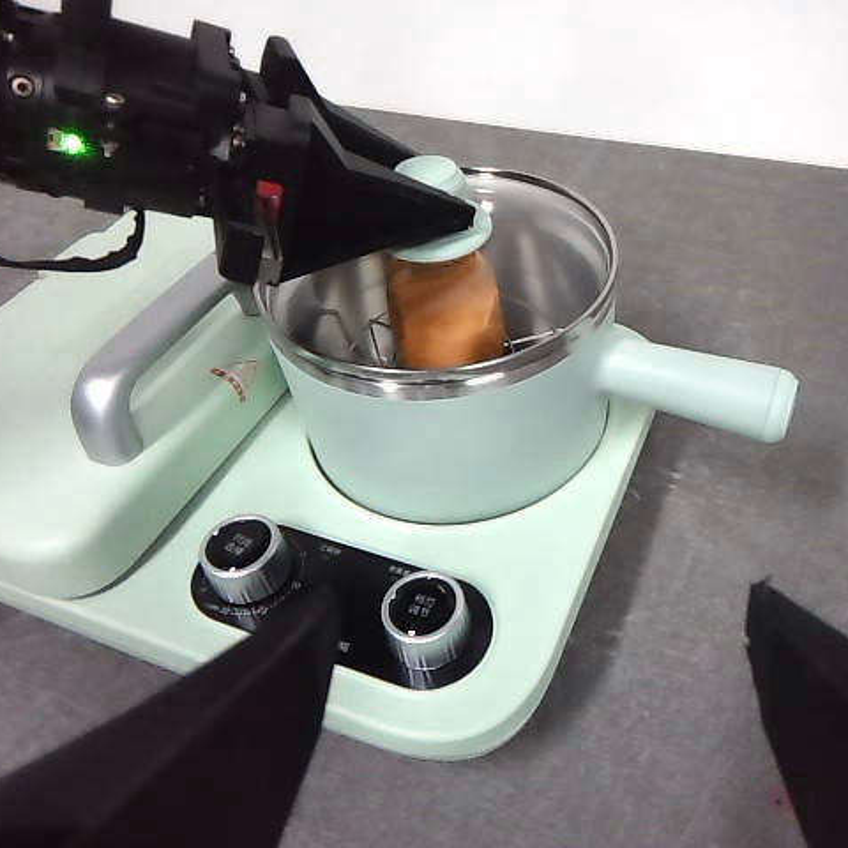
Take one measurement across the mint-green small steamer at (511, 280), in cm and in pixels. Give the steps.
Actual span: about 15.8 cm
Edge pixels: (482, 170), (565, 481)
Span in the image = sqrt((565 - 482)^2 + (481 - 170)^2) = 322 px
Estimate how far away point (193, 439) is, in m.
0.369
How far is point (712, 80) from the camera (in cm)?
67.7
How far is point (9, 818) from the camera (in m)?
0.067
